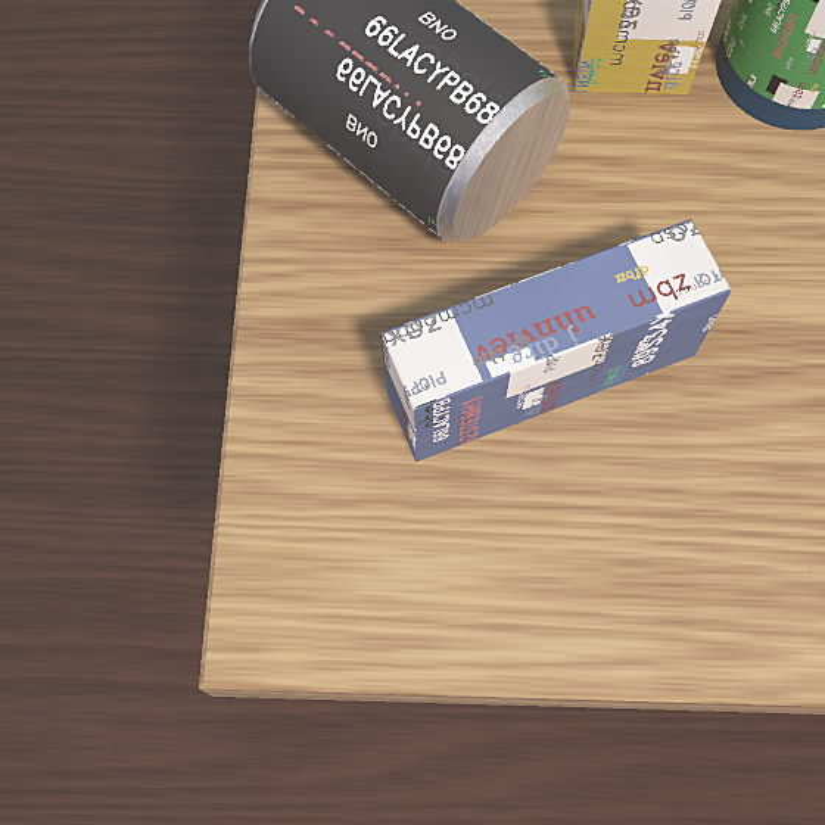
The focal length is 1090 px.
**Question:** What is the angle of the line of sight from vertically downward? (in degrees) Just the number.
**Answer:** 21

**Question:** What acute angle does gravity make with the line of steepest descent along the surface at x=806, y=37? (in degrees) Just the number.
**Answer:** 0

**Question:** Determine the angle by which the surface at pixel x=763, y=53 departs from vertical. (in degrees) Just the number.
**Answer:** 0

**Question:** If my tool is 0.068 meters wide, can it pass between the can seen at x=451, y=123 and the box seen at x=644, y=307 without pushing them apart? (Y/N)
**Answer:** N.

